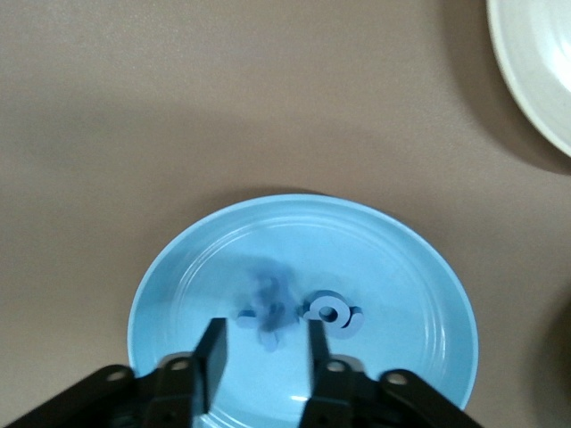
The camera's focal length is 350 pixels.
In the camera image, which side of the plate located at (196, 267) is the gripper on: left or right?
right
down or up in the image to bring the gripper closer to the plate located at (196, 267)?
up
